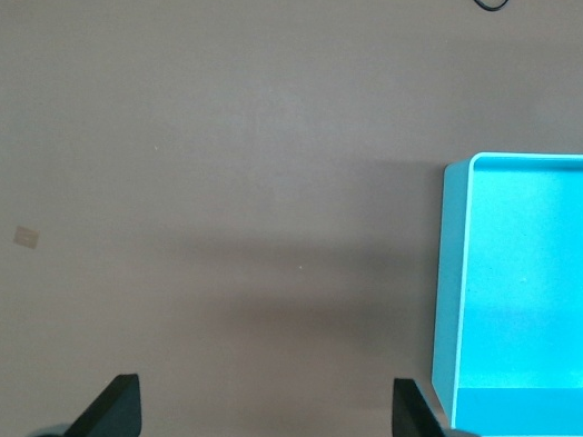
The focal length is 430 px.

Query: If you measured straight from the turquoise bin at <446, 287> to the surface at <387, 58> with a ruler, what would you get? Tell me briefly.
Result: I get 0.29 m.
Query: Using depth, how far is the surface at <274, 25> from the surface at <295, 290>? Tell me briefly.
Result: They're about 0.33 m apart.
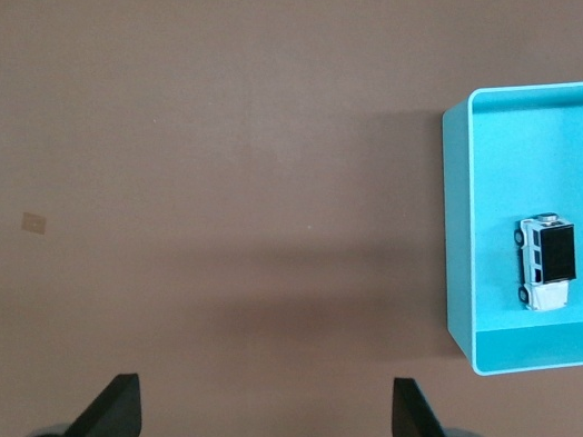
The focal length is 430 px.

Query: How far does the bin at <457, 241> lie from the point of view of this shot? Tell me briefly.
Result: The depth is 0.51 m.
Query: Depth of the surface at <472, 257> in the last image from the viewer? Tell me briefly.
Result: Maybe 0.47 m.
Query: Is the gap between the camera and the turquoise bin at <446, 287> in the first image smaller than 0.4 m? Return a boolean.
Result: false
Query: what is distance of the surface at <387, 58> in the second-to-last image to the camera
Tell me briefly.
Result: Close to 0.53 m.
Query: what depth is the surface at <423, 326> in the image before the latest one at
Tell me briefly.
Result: 0.56 m or so.
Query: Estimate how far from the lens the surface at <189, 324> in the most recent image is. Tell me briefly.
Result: It's about 0.57 m away.
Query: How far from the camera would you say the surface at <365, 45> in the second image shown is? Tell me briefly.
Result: The surface at <365, 45> in the second image shown sits about 0.54 m away.
